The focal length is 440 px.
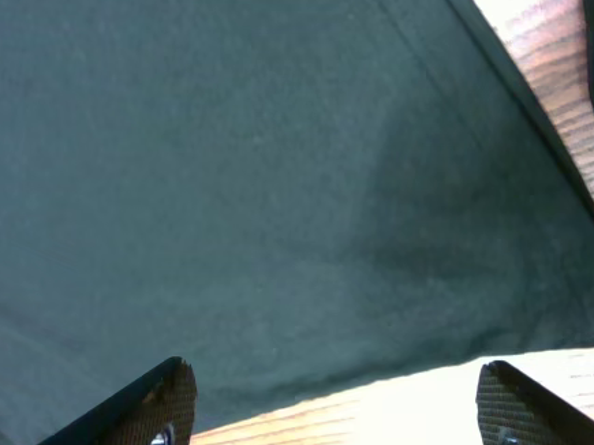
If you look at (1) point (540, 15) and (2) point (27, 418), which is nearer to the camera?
(1) point (540, 15)

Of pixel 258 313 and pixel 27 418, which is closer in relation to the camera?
pixel 258 313

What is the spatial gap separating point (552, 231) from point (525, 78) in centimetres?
6.0

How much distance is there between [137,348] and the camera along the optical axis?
30.5 cm

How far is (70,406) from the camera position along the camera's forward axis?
37.9 centimetres

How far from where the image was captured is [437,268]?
0.191 meters

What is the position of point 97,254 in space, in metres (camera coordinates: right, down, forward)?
(-0.118, 0.019, 0.274)

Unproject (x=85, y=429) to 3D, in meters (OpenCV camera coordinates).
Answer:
(-0.030, 0.029, 0.065)

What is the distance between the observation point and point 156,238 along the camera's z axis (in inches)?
9.80

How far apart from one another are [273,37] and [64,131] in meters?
0.131

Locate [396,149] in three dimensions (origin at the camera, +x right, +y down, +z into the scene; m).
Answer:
(0.040, -0.029, 0.174)

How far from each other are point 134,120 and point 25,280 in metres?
0.171

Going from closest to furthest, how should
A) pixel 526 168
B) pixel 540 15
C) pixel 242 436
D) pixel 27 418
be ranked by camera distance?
pixel 540 15 → pixel 526 168 → pixel 242 436 → pixel 27 418

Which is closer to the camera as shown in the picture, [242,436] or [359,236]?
[359,236]

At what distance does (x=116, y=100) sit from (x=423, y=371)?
20.1 cm

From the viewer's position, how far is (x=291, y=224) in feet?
0.689

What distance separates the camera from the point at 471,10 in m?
0.142

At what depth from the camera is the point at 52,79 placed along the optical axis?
0.226 meters

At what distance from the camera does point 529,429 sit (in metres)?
0.068

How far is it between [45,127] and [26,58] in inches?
1.36

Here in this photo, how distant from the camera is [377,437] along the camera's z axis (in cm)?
25.6

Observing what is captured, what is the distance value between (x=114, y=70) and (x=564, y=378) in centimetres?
24.9

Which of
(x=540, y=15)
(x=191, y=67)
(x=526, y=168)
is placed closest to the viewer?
(x=540, y=15)
